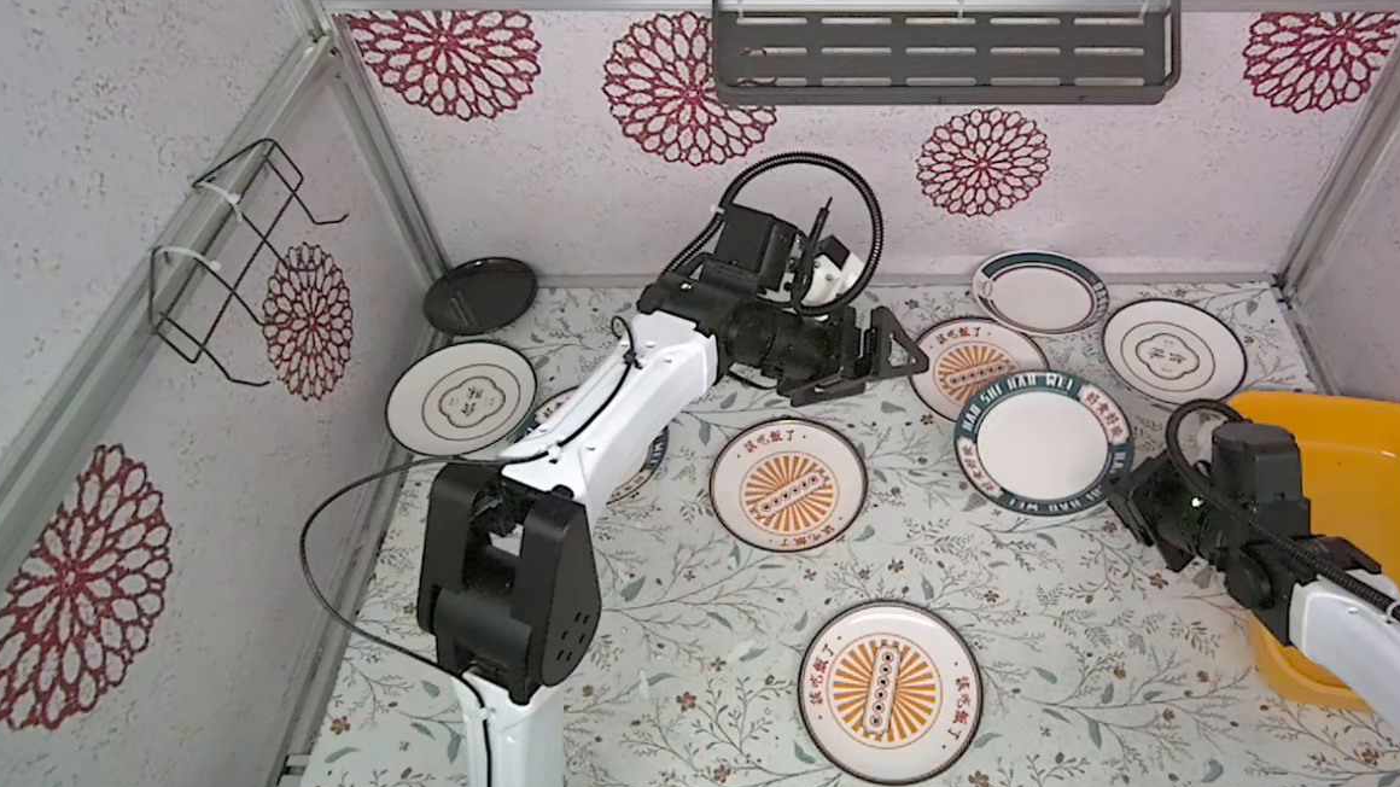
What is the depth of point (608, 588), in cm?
95.5
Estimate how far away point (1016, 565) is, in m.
0.976
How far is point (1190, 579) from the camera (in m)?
0.963
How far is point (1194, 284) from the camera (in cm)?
125.3
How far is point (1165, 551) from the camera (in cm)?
79.8
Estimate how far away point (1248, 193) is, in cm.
119.0
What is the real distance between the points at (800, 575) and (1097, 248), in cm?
64.8
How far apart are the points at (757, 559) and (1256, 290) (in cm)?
78.8
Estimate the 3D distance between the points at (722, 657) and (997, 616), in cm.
28.6
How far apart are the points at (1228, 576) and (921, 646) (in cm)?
33.4
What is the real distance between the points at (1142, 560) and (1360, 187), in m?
0.575
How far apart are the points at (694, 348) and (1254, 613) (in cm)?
45.4
